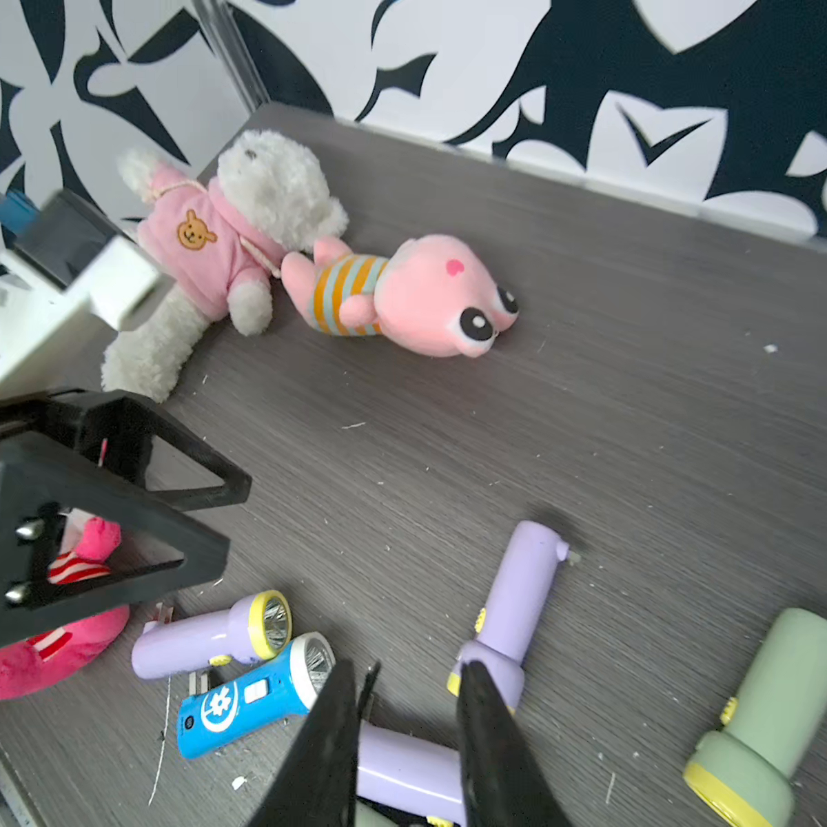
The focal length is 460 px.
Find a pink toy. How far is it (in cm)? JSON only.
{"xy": [426, 297], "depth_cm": 36.9}
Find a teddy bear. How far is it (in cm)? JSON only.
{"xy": [219, 231], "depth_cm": 47.2}
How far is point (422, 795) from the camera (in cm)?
28.1
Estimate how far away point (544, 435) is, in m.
0.39
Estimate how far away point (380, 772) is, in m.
0.29
